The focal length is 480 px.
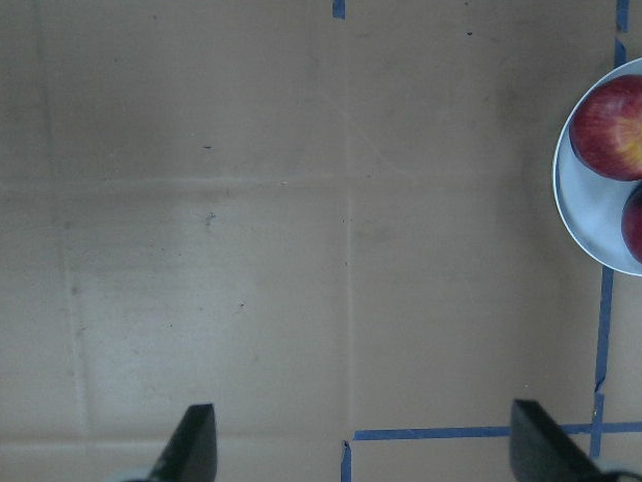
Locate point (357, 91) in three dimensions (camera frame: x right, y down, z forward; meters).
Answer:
(0.031, -0.125, 0.405)

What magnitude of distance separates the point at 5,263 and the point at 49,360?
9.5 centimetres

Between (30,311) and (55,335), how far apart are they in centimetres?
3.0

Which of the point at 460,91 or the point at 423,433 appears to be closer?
the point at 460,91

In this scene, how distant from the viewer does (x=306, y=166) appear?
0.415 metres

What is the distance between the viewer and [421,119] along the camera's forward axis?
16.09 inches

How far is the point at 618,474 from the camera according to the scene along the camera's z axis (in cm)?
10.5

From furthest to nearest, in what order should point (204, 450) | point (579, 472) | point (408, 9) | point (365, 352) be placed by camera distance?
point (365, 352) > point (408, 9) > point (204, 450) > point (579, 472)

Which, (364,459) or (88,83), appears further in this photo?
(364,459)

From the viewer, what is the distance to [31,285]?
0.429 metres

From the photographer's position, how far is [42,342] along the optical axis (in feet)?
1.433

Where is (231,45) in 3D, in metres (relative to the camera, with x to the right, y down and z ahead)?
(-0.074, -0.162, 0.400)

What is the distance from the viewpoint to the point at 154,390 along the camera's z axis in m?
0.444

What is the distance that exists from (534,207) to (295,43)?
0.810 feet

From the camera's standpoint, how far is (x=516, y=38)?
398mm

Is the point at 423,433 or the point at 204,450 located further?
the point at 423,433

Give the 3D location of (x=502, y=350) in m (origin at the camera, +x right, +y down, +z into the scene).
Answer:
(0.166, 0.099, 0.440)

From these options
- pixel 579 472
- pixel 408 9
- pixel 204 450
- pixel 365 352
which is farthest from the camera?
pixel 365 352

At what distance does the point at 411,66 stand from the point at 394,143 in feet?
0.211

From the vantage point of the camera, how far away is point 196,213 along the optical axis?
0.421 meters

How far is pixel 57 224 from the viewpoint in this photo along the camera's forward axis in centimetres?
42.1

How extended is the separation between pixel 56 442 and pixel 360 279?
32.1cm

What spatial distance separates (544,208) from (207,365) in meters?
0.330
